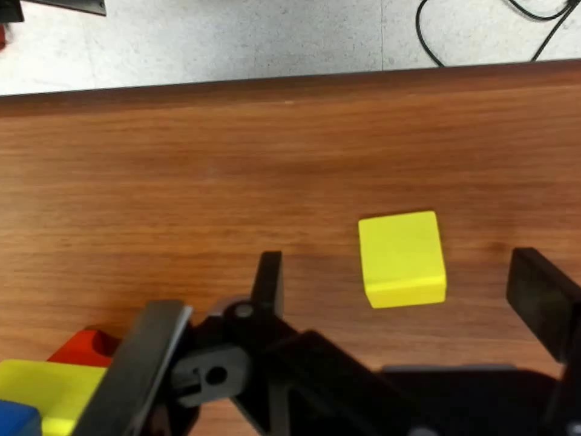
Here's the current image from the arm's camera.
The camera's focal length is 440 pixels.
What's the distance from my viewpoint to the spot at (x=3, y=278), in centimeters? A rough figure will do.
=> It's roughly 22 cm from the lens.
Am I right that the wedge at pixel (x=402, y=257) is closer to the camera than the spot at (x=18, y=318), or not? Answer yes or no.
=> yes
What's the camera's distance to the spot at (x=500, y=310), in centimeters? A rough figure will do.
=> It's about 17 cm away.
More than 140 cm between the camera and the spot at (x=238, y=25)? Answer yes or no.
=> no
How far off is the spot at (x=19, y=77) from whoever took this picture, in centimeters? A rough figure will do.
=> Depth: 106 cm.
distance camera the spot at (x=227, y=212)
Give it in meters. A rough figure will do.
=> Roughly 0.18 m from the viewpoint.
